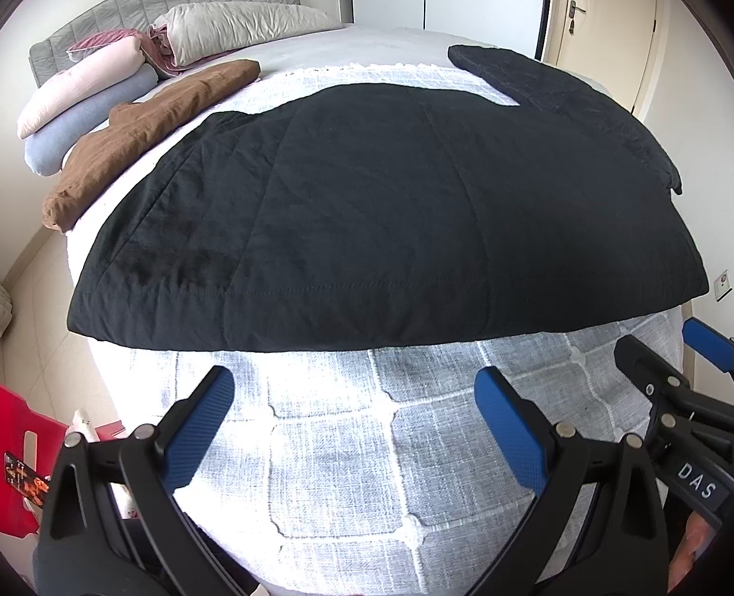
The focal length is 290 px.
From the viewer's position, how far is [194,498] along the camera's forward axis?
0.404 ft

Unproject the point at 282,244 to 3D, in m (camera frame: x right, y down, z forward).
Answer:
(-0.052, -0.033, 0.174)

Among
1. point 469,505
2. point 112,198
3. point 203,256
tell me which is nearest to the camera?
point 469,505

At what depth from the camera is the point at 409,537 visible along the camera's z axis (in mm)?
114

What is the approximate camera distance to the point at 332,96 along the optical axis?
30.5 centimetres

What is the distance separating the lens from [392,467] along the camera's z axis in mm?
139

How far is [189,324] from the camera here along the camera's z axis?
152 millimetres

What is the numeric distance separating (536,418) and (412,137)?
25.0cm

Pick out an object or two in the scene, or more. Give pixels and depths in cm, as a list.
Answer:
- bed cover (341,440): 14.9 cm
- black quilted garment (389,217): 18.0 cm

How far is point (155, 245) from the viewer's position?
0.584 ft

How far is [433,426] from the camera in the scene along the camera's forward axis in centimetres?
15.2

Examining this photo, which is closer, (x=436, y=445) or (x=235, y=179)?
(x=436, y=445)

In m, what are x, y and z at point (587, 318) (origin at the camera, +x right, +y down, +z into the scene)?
(0.157, 0.015, 0.166)

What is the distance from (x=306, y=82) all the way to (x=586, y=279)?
57.6 cm

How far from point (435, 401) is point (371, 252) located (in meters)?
0.094

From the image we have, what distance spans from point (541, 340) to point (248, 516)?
22.2 cm

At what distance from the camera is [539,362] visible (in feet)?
0.575

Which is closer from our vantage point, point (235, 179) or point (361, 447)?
point (361, 447)
